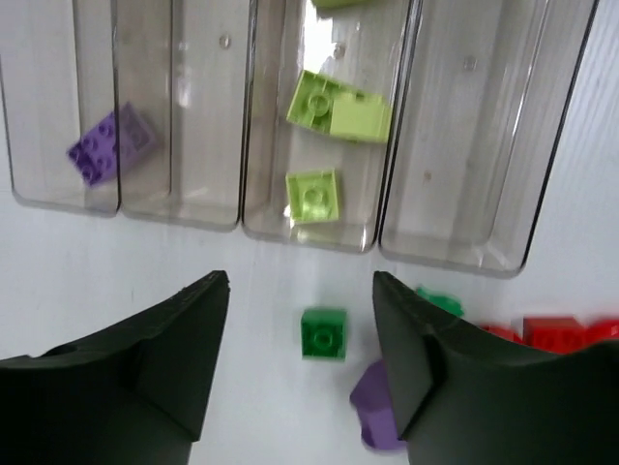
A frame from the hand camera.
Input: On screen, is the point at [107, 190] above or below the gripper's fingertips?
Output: above
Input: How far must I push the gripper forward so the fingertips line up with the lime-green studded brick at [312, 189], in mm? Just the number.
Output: 99
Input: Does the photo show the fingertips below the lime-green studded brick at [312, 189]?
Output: yes
